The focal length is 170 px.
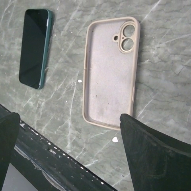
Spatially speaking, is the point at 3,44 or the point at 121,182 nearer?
the point at 121,182

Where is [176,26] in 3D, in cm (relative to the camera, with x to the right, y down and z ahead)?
(9.3, -8.0, 21.0)

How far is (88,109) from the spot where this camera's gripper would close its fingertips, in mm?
131

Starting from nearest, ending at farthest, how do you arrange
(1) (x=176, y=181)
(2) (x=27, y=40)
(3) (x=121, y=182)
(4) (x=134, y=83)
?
(1) (x=176, y=181)
(4) (x=134, y=83)
(3) (x=121, y=182)
(2) (x=27, y=40)

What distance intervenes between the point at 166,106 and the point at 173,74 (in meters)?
0.039

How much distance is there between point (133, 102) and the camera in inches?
9.51

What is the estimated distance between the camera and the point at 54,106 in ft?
1.033

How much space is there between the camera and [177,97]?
21.6 centimetres

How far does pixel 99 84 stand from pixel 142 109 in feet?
0.233

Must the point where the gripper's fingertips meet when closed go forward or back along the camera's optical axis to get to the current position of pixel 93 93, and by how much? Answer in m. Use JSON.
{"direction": "forward", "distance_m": 0.123}

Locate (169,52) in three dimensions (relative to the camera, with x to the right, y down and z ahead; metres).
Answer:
(0.087, -0.051, 0.216)

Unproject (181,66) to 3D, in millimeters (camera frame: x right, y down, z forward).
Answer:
(98, -33, 212)

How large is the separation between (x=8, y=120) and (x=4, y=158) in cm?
2.6

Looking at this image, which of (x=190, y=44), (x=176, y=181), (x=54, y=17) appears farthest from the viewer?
(x=54, y=17)

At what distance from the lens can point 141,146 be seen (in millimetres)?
104

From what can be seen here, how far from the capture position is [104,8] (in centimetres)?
25.1

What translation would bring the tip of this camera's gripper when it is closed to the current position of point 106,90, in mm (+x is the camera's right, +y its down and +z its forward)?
(39, -25, 112)

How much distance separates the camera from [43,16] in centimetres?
29.6

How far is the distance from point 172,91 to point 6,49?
1.153 feet

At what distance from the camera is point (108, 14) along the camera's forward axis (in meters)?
0.250

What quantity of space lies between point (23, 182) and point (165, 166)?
15.49 inches

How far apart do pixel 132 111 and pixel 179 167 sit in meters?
0.176

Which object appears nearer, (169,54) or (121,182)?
(169,54)

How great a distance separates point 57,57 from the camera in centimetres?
30.2

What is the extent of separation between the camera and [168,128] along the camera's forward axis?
22.4 centimetres

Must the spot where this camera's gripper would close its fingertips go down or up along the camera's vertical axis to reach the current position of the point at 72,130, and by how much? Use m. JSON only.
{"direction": "down", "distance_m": 0.043}

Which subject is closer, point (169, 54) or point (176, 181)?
point (176, 181)
